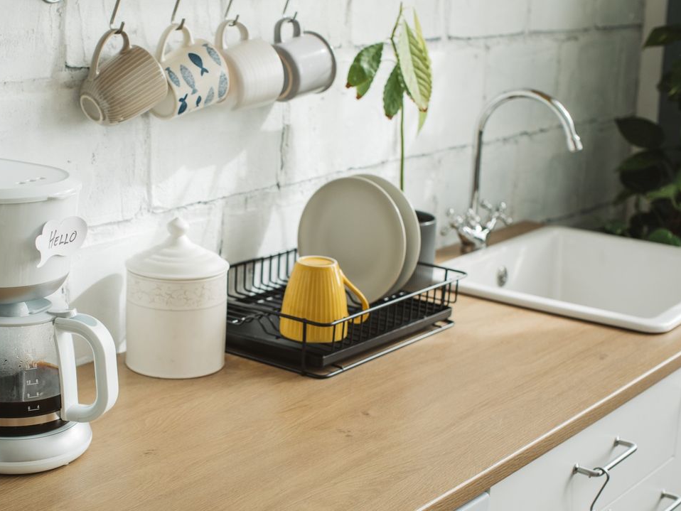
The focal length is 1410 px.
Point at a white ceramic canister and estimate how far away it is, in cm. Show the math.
Position in the image: (176, 309)
Edges: (174, 377), (180, 218)
Span in pixels = sqrt((180 - 174)^2 + (377 - 218)^2) = 159 px
Real span ≈ 18.6 cm
Depth = focal length * real span / span in pixels = 1410 * 18.6 / 159 = 164.9 cm
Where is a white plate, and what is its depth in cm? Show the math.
Position in the image: (356, 233)
Edges: (320, 187), (394, 283)
Span in pixels = sqrt((394 - 320)^2 + (283 - 187)^2) = 121 px
Real span ≈ 16.0 cm
Depth = focal length * real span / span in pixels = 1410 * 16.0 / 121 = 186.4 cm
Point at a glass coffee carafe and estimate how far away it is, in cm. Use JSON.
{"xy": [23, 368], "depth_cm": 143.9}
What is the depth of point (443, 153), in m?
2.263
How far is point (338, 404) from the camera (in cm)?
159.6
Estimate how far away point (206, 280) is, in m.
1.645
